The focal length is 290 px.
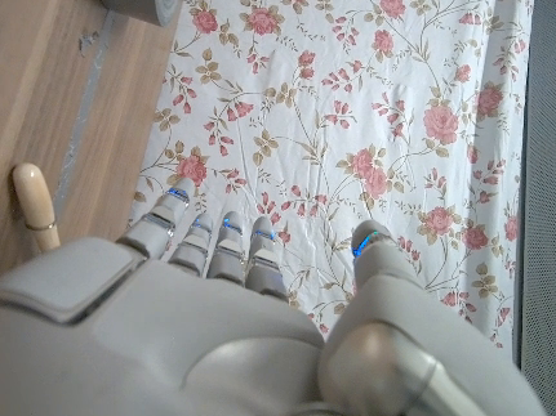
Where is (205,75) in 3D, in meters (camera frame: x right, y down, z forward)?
(-0.146, -0.244, 0.560)

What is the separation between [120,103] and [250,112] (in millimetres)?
291

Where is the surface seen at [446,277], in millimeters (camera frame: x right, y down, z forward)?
(353, 138, 658)

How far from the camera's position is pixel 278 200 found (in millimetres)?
579

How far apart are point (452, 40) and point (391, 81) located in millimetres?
186

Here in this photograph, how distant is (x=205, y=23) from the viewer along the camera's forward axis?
572 millimetres

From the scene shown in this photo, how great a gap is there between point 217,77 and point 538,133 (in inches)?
61.45

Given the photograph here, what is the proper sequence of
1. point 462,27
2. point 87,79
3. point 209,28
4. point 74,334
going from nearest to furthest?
point 74,334 < point 87,79 < point 209,28 < point 462,27

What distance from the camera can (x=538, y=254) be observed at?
1.332 m

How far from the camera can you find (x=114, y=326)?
0.052 meters

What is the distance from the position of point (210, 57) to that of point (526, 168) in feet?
5.025

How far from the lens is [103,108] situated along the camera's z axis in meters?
0.281

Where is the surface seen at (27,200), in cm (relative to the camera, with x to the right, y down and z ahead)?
(-16.3, -0.5, 16.7)

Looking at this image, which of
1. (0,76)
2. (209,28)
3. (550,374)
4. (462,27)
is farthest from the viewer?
(550,374)

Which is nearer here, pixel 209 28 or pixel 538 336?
pixel 209 28

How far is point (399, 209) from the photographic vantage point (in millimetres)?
653

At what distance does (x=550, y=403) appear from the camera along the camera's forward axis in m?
1.172

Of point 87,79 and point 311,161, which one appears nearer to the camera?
point 87,79

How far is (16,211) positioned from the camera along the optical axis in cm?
17.2

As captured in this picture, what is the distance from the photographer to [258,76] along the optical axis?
59.3 centimetres

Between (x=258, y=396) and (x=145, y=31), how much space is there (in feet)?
1.428

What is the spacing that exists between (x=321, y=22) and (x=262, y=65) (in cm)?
16.8

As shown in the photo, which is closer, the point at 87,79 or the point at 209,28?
the point at 87,79
